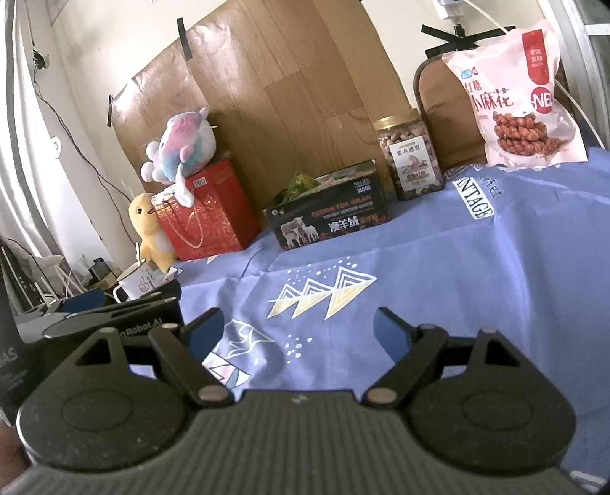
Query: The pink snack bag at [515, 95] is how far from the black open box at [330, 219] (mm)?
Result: 379 millimetres
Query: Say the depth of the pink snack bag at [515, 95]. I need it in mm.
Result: 298 millimetres
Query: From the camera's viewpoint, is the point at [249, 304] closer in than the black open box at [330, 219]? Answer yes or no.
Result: yes
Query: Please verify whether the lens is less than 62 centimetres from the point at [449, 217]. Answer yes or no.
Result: yes
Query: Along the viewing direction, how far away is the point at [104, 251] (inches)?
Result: 30.1 inches
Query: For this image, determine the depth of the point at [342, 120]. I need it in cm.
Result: 54.1 centimetres
